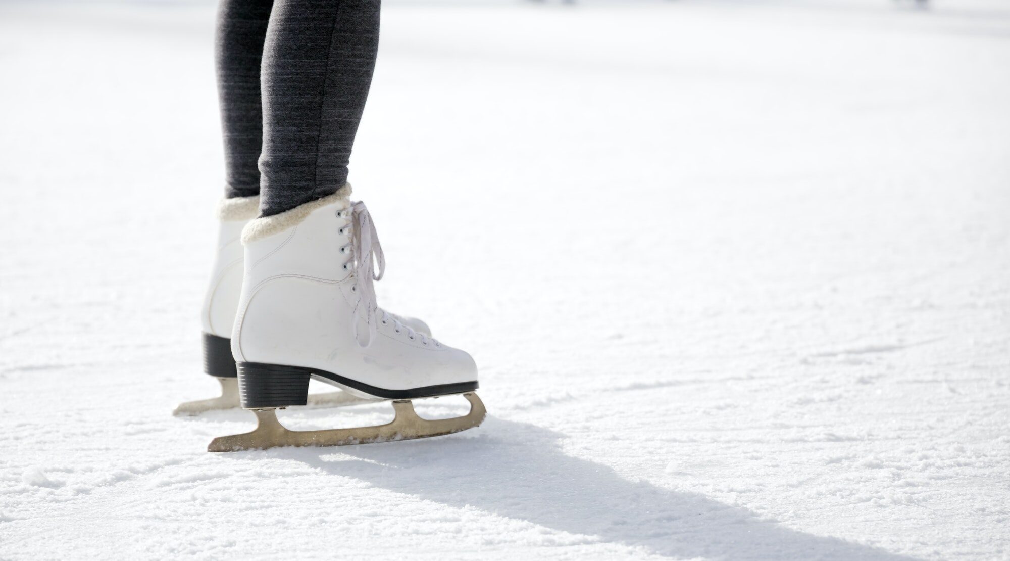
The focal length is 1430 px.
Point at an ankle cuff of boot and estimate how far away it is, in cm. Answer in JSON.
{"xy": [292, 216], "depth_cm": 139.1}
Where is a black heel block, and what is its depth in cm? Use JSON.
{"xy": [271, 385], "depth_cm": 141.1}
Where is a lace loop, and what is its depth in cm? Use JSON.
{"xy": [368, 274], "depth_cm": 145.2}
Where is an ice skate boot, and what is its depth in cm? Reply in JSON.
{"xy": [331, 331], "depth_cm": 141.7}
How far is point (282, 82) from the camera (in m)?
1.37
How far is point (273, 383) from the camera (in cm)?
141.1
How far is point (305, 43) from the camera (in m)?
1.36
